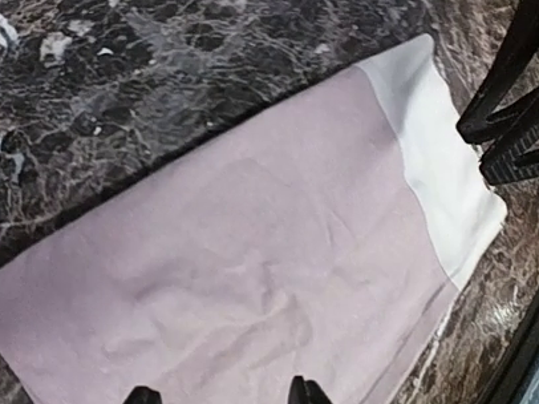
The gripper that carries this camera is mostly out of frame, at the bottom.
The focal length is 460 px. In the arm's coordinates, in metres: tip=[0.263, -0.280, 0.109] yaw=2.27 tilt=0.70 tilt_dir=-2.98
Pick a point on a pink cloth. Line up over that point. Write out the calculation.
Pink cloth: at (294, 249)
Going straight down, the gripper lands at: (134, 328)
Error right in the picture: about 0.077 m
Error up in the picture: about 0.032 m
Picture right, in the arm's axes = (cos(yaw), sin(yaw)) = (cos(2.27), sin(2.27)) = (-0.644, 0.765)
Picture up, in the arm's axes = (-sin(yaw), cos(yaw)) = (-0.765, -0.644)
Move = error right * picture right + error up * picture up = 0.077 * (-0.644, 0.765) + 0.032 * (-0.765, -0.644) = (-0.074, 0.038) m
New position = tip + move = (0.263, -0.280) + (-0.074, 0.038) = (0.189, -0.242) m
Distance to move = sqrt((-0.074)^2 + 0.038^2) = 0.083 m
Lined up before the move (within 0.02 m)? 0.083 >= 0.02, so no
